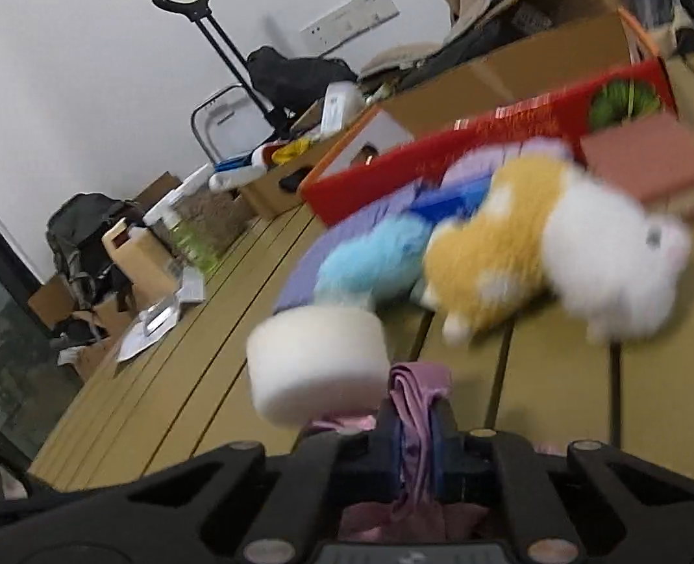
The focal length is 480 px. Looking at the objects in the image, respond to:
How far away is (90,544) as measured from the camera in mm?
54

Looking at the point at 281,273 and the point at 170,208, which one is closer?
the point at 281,273

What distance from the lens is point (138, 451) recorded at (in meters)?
0.398

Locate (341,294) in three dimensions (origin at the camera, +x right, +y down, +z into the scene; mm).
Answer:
(-3, 7, 277)

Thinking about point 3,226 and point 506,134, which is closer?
point 506,134

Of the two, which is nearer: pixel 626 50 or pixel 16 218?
pixel 626 50

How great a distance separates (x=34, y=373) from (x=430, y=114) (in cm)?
230.0

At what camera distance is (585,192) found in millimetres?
200

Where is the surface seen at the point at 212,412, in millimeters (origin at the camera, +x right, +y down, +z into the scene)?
(-111, 104, 371)

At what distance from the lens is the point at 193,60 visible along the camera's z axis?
1.292 metres

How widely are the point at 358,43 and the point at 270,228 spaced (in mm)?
667

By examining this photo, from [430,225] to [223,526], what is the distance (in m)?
0.246

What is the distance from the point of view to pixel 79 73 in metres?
1.454

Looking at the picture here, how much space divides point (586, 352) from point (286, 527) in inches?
7.28

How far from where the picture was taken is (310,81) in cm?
97.5

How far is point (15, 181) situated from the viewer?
5.365 feet

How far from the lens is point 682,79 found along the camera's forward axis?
0.349 meters

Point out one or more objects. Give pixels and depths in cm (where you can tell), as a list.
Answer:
- red box (478, 140): 34.0 cm
- mauve cloth (419, 387)
- orange-and-white plush cat (543, 251): 21.2 cm
- pink book-like block (653, 166): 22.5 cm
- fluffy blue toy (367, 257): 28.4 cm
- white foam block (315, 361)
